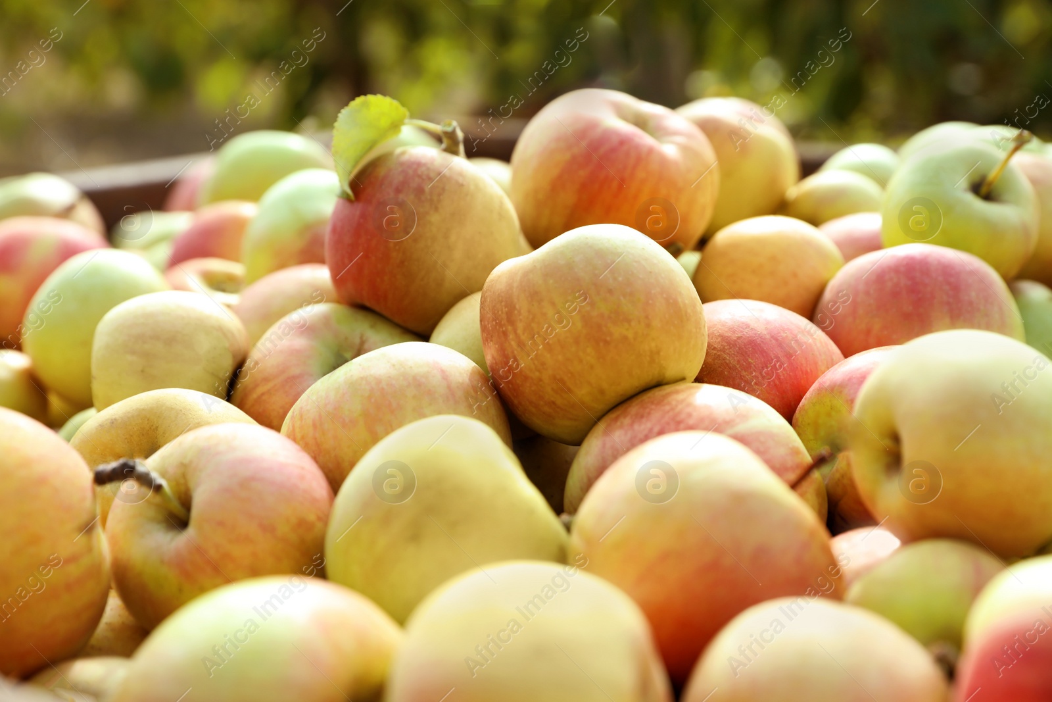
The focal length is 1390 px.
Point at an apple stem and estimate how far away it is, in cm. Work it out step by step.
Pixel: (143, 480)
Edge pixels: (103, 463), (189, 512)
Size in pixels = sqrt((189 - 103)^2 + (512 - 463)^2) = 99 px
Physical size: about 2.9 cm
Depth = focal length * physical size / size in pixels = 1390 * 2.9 / 99 = 40.7 cm
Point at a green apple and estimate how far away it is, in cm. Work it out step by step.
Pixel: (81, 314)
Edge pixels: (41, 379), (121, 250)
Size in pixels = sqrt((121 - 41)^2 + (379 - 250)^2) = 152 px
Physical size: about 6.5 cm
Depth = focal length * physical size / size in pixels = 1390 * 6.5 / 152 = 59.4 cm
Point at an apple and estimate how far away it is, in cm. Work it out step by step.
Pixel: (699, 539)
Edge pixels: (576, 514), (837, 566)
Size in pixels = sqrt((837 - 576)^2 + (566 - 514)^2) = 266 px
Physical size: about 7.1 cm
Depth = focal length * physical size / size in pixels = 1390 * 7.1 / 266 = 37.1 cm
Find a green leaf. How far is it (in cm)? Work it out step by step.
Pixel: (363, 131)
Edge pixels: (336, 170), (388, 98)
Size in pixels = sqrt((388 - 336)^2 + (170 - 98)^2) = 89 px
Physical size: about 3.5 cm
Depth = focal length * physical size / size in pixels = 1390 * 3.5 / 89 = 54.7 cm
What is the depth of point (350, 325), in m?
0.540
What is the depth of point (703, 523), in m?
0.371
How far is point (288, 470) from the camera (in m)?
0.423
